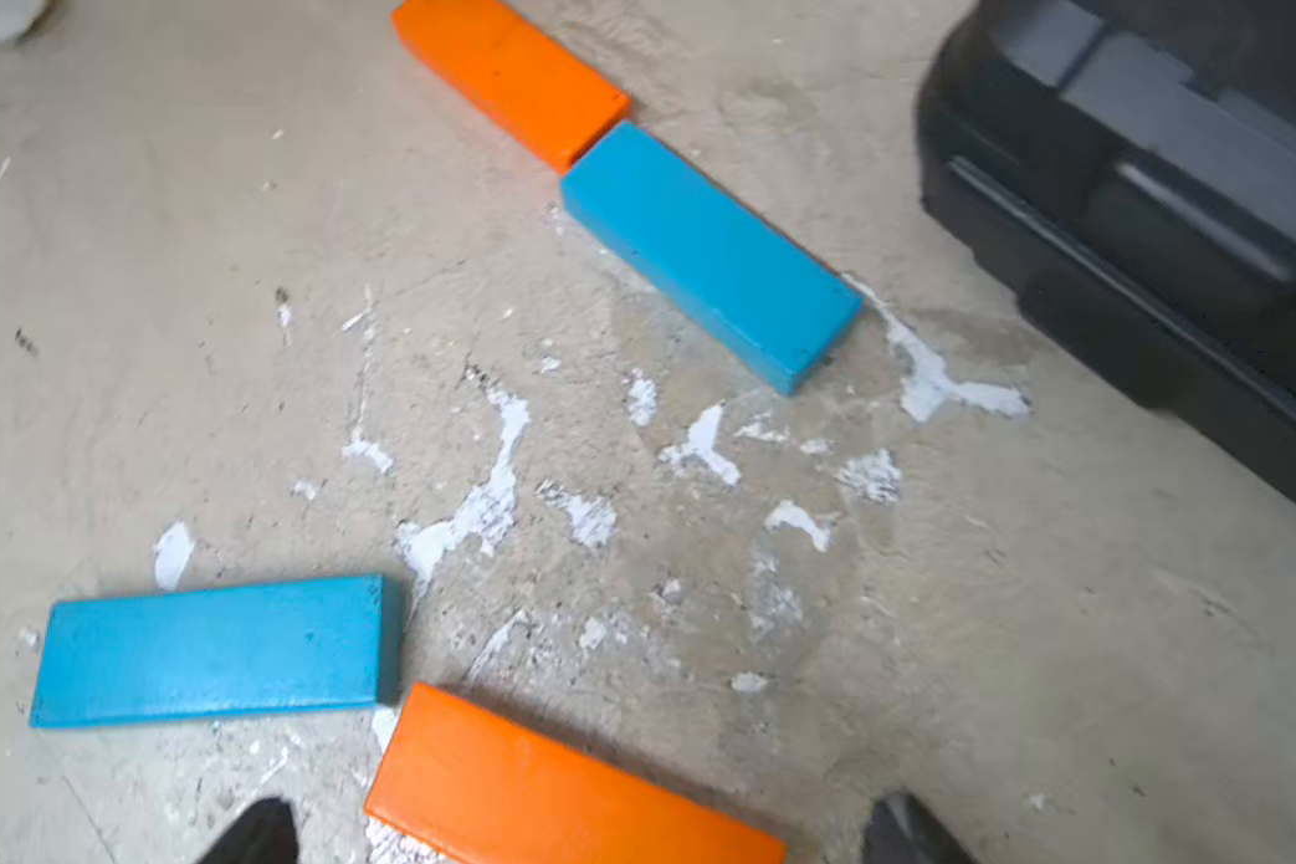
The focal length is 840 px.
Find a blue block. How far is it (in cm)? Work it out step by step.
Location: (751, 287)
Opposite edges: (589, 151), (826, 349)
Apparent size = sqrt((826 - 589)^2 + (349 - 151)^2) = 309 px
Actual size ≈ 8.9 cm
Distance = focal length * actual size / apparent size = 840 * 8.9 / 309 = 24.2 cm
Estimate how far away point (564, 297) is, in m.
0.252
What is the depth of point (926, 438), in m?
0.221
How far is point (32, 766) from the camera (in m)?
0.218
